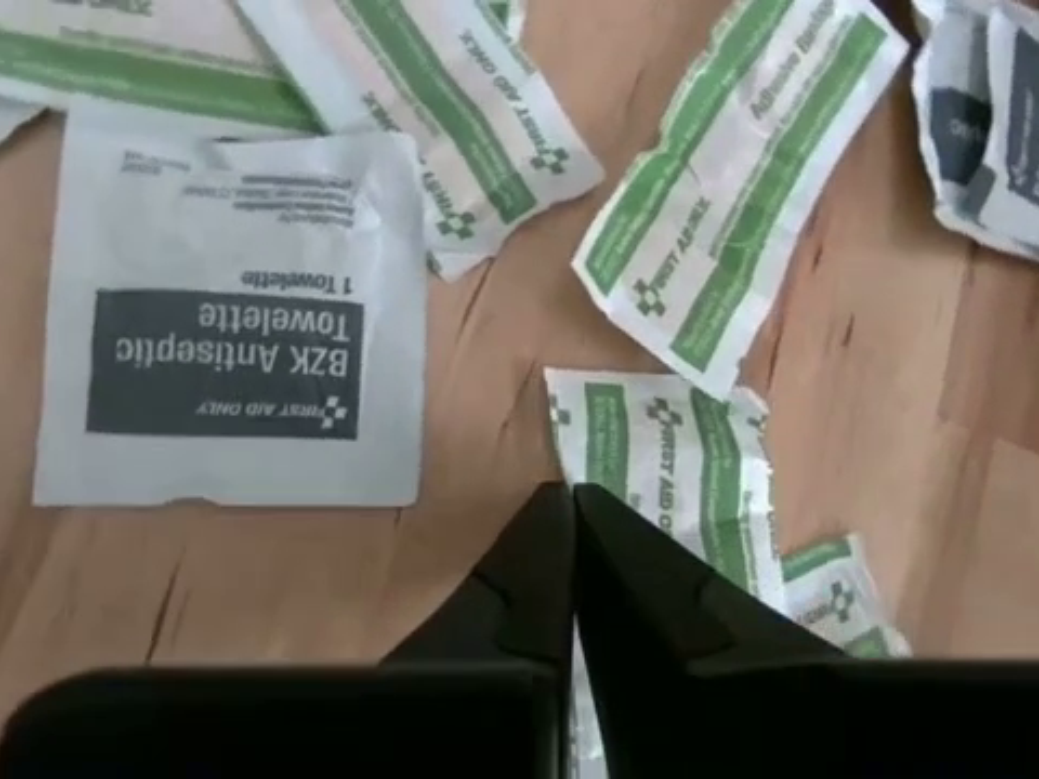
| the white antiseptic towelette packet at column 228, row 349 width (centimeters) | 5 |
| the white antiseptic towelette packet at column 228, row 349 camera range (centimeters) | 10 |
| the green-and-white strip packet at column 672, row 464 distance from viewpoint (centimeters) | 12 |
